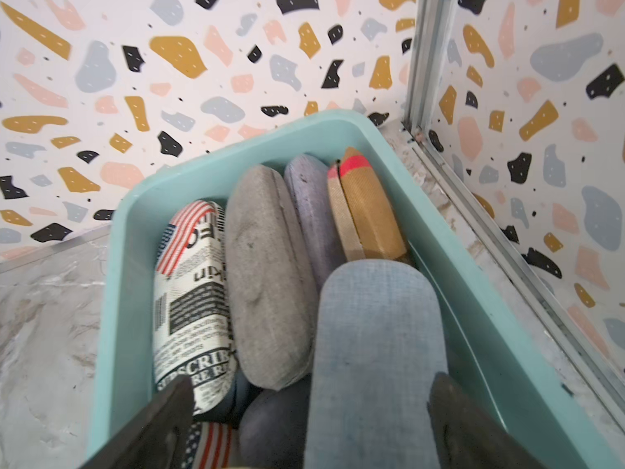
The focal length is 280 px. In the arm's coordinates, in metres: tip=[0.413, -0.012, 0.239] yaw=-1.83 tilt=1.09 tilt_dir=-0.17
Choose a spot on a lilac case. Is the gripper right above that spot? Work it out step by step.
Lilac case: at (309, 198)
Where the gripper would land: (323, 399)
Offset right in the picture ≈ -0.013 m
Offset up in the picture ≈ 0.129 m
Picture right, in the arm's axes = (cos(yaw), sin(yaw)) = (cos(-1.83), sin(-1.83)) = (-0.256, -0.967)
Picture up, in the arm's axes = (-sin(yaw), cos(yaw)) = (0.967, -0.256)
Move = offset right * picture right + offset up * picture up = -0.013 * (-0.256, -0.967) + 0.129 * (0.967, -0.256) = (0.128, -0.020) m
New position = tip + move = (0.413, -0.012) + (0.128, -0.020) = (0.541, -0.032) m
Length of the move = sqrt(0.128^2 + (-0.020)^2) = 0.130 m
Lined up (within 0.02 m)? 0.130 >= 0.02, so no
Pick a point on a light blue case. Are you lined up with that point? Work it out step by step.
Light blue case: at (376, 348)
Where the gripper would land: (323, 399)
Offset right in the picture ≈ 0.024 m
Offset up in the picture ≈ 0.018 m
Picture right, in the arm's axes = (cos(yaw), sin(yaw)) = (cos(-1.83), sin(-1.83)) = (-0.256, -0.967)
Picture up, in the arm's axes = (-sin(yaw), cos(yaw)) = (0.967, -0.256)
Move = offset right * picture right + offset up * picture up = 0.024 * (-0.256, -0.967) + 0.018 * (0.967, -0.256) = (0.011, -0.028) m
New position = tip + move = (0.413, -0.012) + (0.011, -0.028) = (0.424, -0.040) m
Length of the move = sqrt(0.011^2 + (-0.028)^2) = 0.030 m
Lined up (within 0.02 m)? 0.030 >= 0.02, so no
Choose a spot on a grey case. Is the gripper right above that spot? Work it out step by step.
Grey case: at (269, 285)
Where the gripper would land: (323, 399)
Offset right in the picture ≈ -0.034 m
Offset up in the picture ≈ 0.058 m
Picture right, in the arm's axes = (cos(yaw), sin(yaw)) = (cos(-1.83), sin(-1.83)) = (-0.256, -0.967)
Picture up, in the arm's axes = (-sin(yaw), cos(yaw)) = (0.967, -0.256)
Move = offset right * picture right + offset up * picture up = -0.034 * (-0.256, -0.967) + 0.058 * (0.967, -0.256) = (0.065, 0.018) m
New position = tip + move = (0.413, -0.012) + (0.065, 0.018) = (0.478, 0.006) m
Length of the move = sqrt(0.065^2 + 0.018^2) = 0.067 m
Lined up (within 0.02 m)? 0.067 >= 0.02, so no
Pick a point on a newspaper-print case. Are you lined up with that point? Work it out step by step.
Newspaper-print case: at (192, 301)
Where the gripper would land: (323, 399)
Offset right in the picture ≈ -0.092 m
Offset up in the picture ≈ 0.056 m
Picture right, in the arm's axes = (cos(yaw), sin(yaw)) = (cos(-1.83), sin(-1.83)) = (-0.256, -0.967)
Picture up, in the arm's axes = (-sin(yaw), cos(yaw)) = (0.967, -0.256)
Move = offset right * picture right + offset up * picture up = -0.092 * (-0.256, -0.967) + 0.056 * (0.967, -0.256) = (0.078, 0.075) m
New position = tip + move = (0.413, -0.012) + (0.078, 0.075) = (0.491, 0.063) m
Length of the move = sqrt(0.078^2 + 0.075^2) = 0.108 m
Lined up (within 0.02 m)? 0.108 >= 0.02, so no
